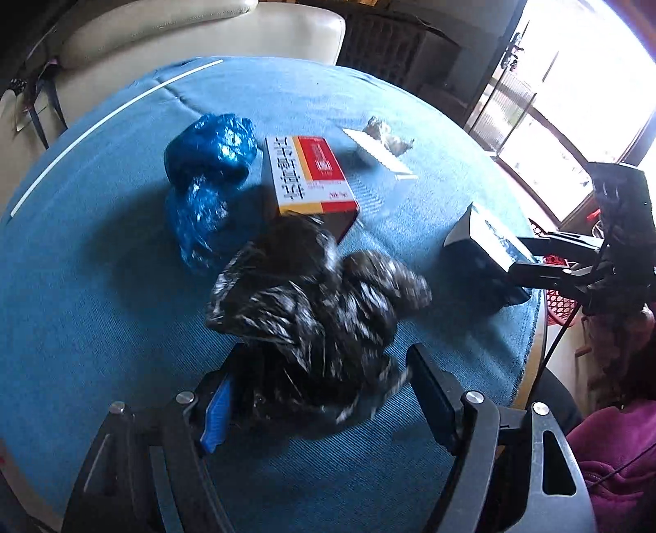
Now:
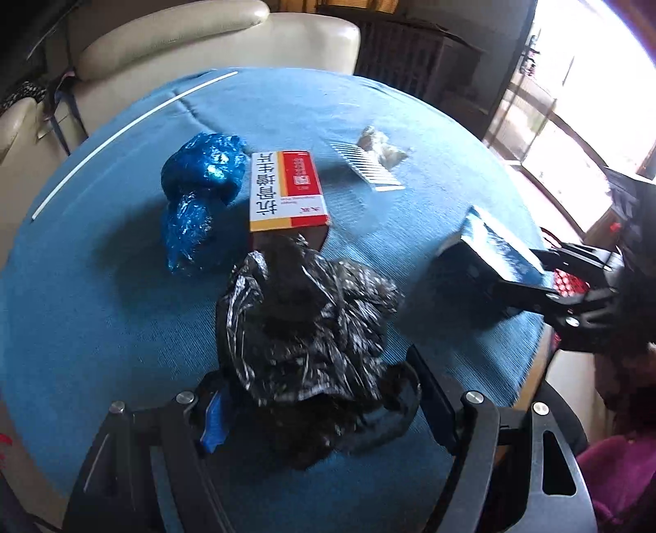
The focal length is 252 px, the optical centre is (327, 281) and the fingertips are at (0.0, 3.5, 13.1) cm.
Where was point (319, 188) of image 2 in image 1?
[342, 174]
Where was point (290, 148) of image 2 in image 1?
[301, 134]
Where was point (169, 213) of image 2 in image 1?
[176, 199]
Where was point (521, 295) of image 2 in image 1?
[537, 273]
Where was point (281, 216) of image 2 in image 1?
[310, 201]
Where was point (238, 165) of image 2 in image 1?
[251, 149]
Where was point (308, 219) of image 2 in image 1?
[338, 204]
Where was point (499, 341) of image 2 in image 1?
[503, 322]
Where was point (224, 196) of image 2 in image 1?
[234, 181]
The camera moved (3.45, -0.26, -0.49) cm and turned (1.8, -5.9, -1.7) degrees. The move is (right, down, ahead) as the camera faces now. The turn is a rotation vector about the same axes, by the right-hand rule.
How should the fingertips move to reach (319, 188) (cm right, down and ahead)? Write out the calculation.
Same point in image 1: (342, 174)
Lens distortion: small
Without the rotation = (342, 174) rotated by (-1.8, 5.9, 1.7) degrees = (371, 183)
Disparity in x = 371 - 319 = 52 px
Pixels from centre = 371 - 327 = 44 px
Depth = (focal length × move right - pixels from centre × move ahead) / disparity = (252 × 3.45 - 44 × (-0.49)) / 52 = (869.4 - (-21.56)) / 52 = 890.96 / 52 = 17.1 cm
Right of the camera ≈ -0.5 cm
Down from the camera ≈ -6.6 cm
From the fingertips = (right, down, depth) - fingertips = (-0.5, -6.6, 17.1) - (0.0, 3.5, 13.1) = (-0.5, -10.1, 4.0) cm
Between the fingers? no
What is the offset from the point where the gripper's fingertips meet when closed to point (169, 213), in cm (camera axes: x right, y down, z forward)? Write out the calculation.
Same point in image 1: (176, 199)
Lens distortion: too large to triangulate
Depth by eye ≈ 15.4 cm
Right of the camera ≈ -11.6 cm
Down from the camera ≈ -5.0 cm
From the fingertips = (right, down, depth) - fingertips = (-11.6, -5.0, 15.4) - (0.0, 3.5, 13.1) = (-11.6, -8.5, 2.3) cm
Between the fingers? no
